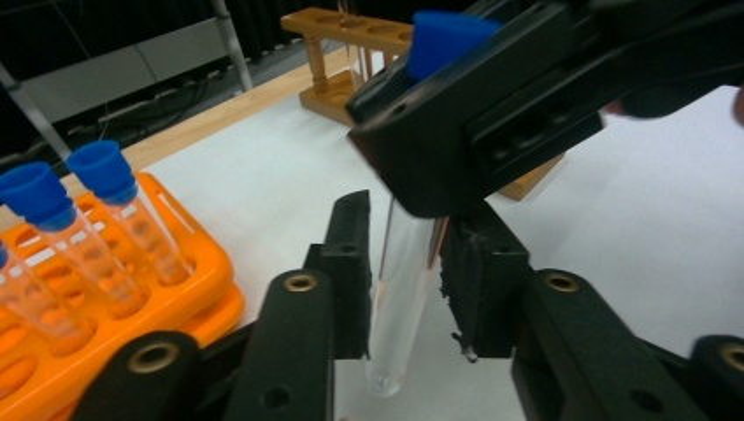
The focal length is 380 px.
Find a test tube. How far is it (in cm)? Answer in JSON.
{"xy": [97, 162], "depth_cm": 13.0}
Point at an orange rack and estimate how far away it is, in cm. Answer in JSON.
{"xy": [195, 307], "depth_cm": 17.2}
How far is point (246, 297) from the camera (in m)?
0.220
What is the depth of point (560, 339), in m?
0.057
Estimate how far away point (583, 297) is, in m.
0.067
